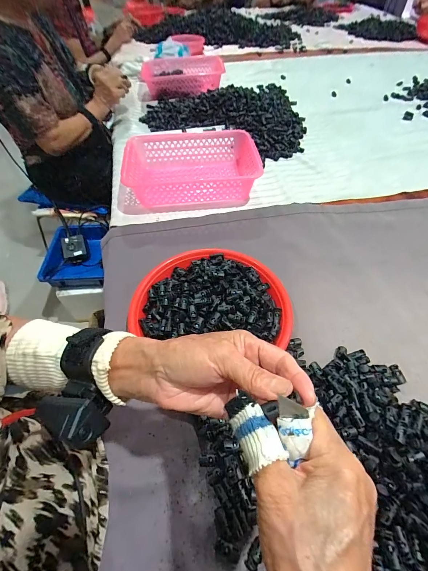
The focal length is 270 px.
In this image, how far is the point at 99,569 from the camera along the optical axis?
0.281m

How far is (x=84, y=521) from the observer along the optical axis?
285mm

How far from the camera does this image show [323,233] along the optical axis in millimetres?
572

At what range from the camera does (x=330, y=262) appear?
0.533 m

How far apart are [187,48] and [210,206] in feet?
3.570

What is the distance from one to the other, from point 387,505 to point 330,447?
21.1cm

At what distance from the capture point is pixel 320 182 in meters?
0.696

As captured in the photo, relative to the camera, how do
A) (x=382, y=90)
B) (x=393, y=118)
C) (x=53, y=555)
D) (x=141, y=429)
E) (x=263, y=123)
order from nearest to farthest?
(x=53, y=555) < (x=141, y=429) < (x=263, y=123) < (x=393, y=118) < (x=382, y=90)

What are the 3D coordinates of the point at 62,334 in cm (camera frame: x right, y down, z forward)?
(-15.5, 5.0, 27.7)

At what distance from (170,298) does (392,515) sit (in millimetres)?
375

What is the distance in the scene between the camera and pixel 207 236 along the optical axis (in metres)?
0.582

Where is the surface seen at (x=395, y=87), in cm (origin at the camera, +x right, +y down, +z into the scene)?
(69.1, -75.1, 103.0)

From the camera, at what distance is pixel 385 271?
0.523 meters

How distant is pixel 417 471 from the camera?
0.298 metres

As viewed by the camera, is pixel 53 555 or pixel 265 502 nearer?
pixel 265 502

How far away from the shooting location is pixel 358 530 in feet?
0.442

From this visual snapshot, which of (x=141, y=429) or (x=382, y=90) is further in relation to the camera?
(x=382, y=90)

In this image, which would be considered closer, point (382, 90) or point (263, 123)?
point (263, 123)

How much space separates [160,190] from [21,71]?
19.82 inches

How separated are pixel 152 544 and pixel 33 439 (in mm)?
172

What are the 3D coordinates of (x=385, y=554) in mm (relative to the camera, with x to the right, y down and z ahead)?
(167, 263, 265)

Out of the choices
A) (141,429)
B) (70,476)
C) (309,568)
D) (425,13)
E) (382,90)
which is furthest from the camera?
(425,13)

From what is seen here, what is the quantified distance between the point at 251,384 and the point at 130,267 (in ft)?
1.531
